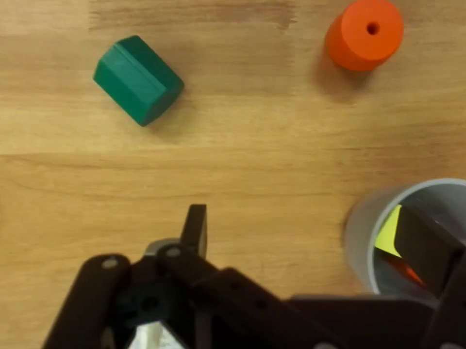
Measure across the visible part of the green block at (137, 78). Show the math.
Real size ≈ 3.6 cm
Endpoints: (115, 101), (159, 57)
Size in pixels = √((159 - 115)² + (101 - 57)²) = 62 px
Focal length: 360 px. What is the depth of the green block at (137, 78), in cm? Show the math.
Distance from the camera = focal length × real size / size in pixels = 360 × 3.6 / 62 = 20.9 cm
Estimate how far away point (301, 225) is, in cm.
24.5
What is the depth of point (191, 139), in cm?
23.9
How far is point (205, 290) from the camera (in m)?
0.09
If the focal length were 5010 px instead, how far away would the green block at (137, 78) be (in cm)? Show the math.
Distance from the camera = focal length × real size / size in pixels = 5010 × 3.6 / 62 = 290.9 cm
